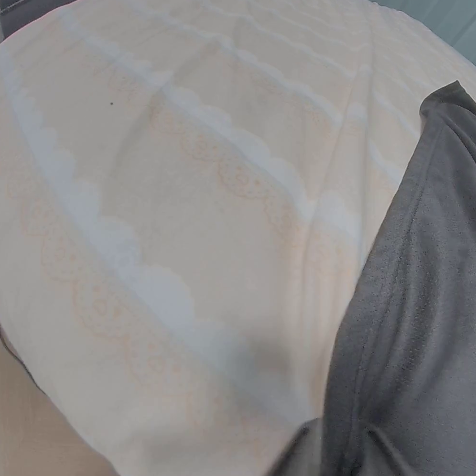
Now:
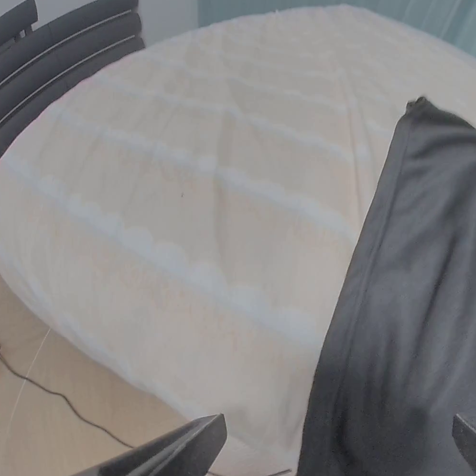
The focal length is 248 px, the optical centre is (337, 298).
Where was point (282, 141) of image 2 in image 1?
[261, 78]
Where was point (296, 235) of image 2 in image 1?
[215, 176]
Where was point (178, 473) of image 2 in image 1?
on the gripper
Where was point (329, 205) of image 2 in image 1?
[280, 154]
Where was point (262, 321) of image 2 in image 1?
[113, 277]
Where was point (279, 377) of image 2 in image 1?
[108, 368]
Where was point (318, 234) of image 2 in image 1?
[246, 182]
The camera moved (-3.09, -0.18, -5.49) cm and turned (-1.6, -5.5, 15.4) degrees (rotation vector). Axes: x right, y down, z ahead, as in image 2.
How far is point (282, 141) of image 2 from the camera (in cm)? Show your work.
Match in image 1: (261, 78)
Lens distortion: too large to triangulate
Depth by eye ~ 18.7 cm
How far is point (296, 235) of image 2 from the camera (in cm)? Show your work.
Match in image 1: (215, 176)
Lens distortion: too large to triangulate
Depth by eye ~ 15.5 cm
